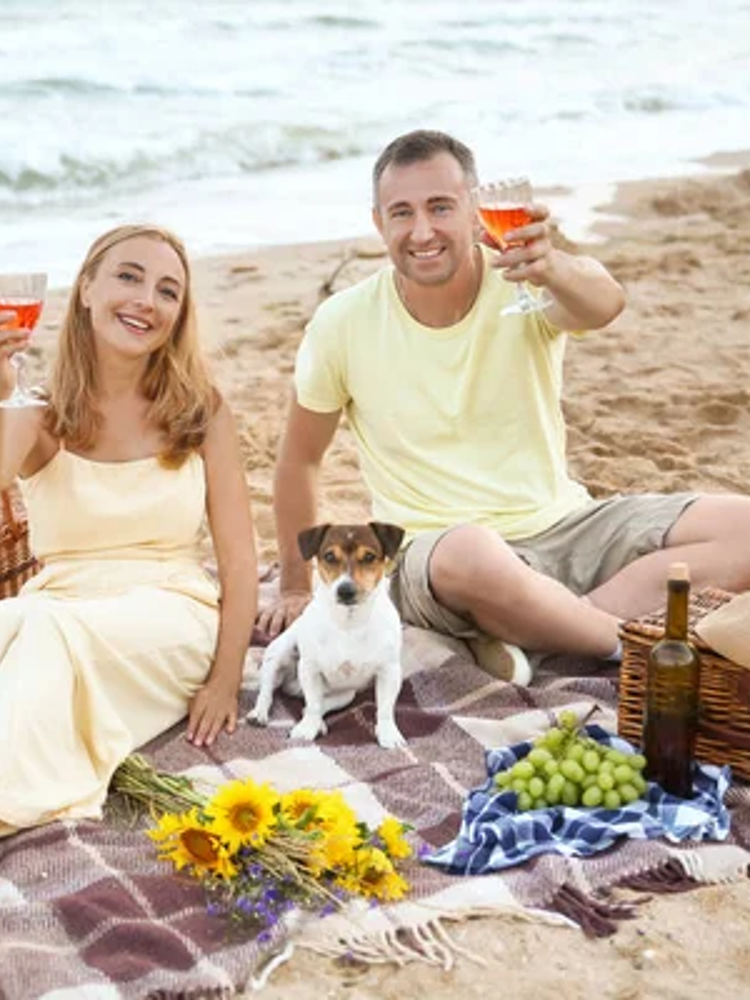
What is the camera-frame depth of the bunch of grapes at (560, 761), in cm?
318.0
